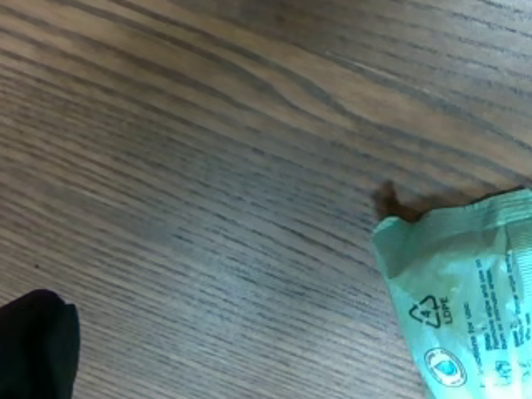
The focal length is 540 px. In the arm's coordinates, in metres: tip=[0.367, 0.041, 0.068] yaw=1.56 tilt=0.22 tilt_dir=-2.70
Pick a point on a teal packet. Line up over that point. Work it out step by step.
Teal packet: pixel (509, 270)
Where the gripper would land: (347, 180)
Offset right in the picture: about 0.045 m
Offset up in the picture: about -0.017 m
Picture right, in the arm's axes = (cos(yaw), sin(yaw)) = (cos(1.56), sin(1.56)) = (0.011, 1.000)
Picture up, in the arm's axes = (-sin(yaw), cos(yaw)) = (-1.000, 0.011)
Move = offset right * picture right + offset up * picture up = 0.045 * (0.011, 1.000) + (-0.017) * (-1.000, 0.011) = (0.017, 0.045) m
New position = tip + move = (0.367, 0.041) + (0.017, 0.045) = (0.384, 0.086) m
Distance to move = sqrt(0.017^2 + 0.045^2) = 0.048 m
Already lined up (within 0.02 m)? 0.048 >= 0.02, so no
